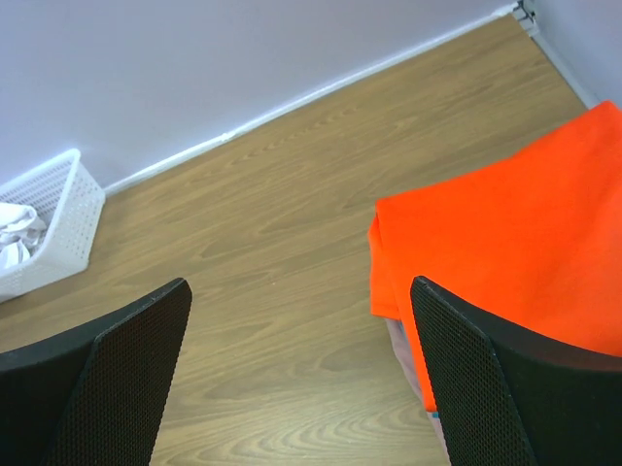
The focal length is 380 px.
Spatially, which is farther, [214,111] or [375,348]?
[214,111]

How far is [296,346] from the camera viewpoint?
450 mm

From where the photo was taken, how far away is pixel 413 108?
1.821 ft

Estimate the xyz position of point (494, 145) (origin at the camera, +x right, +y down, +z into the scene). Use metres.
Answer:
(0.222, -0.111, 0.467)

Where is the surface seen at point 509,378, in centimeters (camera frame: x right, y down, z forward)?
(3.8, 2.8, 7.4)

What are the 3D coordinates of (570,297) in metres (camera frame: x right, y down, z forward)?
(0.185, 0.045, 0.271)

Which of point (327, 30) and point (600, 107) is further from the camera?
point (327, 30)

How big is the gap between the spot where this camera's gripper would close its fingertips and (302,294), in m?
0.34

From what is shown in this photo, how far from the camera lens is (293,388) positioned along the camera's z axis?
426mm

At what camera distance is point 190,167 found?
0.73m

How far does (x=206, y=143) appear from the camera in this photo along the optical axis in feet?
2.45

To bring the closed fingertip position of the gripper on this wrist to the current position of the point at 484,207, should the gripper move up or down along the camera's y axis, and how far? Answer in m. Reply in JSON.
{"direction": "up", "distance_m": 0.046}

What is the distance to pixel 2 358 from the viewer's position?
7.6cm

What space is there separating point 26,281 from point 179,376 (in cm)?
40.5

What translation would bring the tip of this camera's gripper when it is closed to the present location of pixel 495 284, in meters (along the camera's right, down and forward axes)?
(0.151, 0.020, 0.154)

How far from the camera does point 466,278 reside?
317 mm

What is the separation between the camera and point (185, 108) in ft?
2.26

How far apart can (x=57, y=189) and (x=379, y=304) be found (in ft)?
2.52

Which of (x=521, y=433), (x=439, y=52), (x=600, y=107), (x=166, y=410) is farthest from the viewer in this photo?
(x=439, y=52)

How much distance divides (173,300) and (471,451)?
100 millimetres

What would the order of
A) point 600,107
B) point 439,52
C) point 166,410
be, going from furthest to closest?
1. point 439,52
2. point 166,410
3. point 600,107

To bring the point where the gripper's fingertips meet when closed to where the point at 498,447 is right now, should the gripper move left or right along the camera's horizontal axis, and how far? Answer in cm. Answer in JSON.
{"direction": "right", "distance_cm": 4.5}

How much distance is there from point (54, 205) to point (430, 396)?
87.7cm

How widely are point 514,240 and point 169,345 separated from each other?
293 millimetres

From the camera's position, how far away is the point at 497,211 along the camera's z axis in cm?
34.7

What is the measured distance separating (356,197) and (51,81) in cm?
54.3
